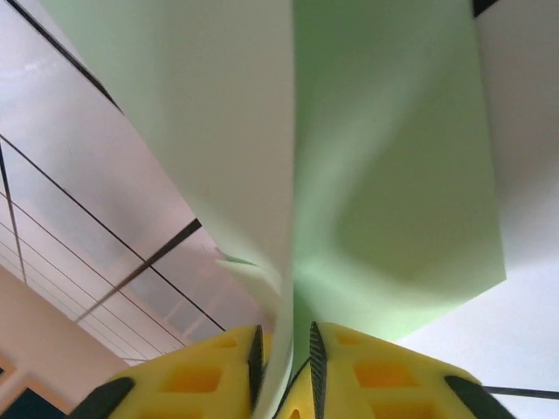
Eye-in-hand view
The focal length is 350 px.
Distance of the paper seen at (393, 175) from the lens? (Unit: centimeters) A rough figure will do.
7

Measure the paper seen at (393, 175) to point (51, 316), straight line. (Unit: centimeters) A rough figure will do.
69

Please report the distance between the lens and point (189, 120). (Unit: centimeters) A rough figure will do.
9

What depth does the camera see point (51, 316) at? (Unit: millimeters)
589

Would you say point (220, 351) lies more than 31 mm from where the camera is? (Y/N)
Y

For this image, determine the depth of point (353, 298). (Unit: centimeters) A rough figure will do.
11

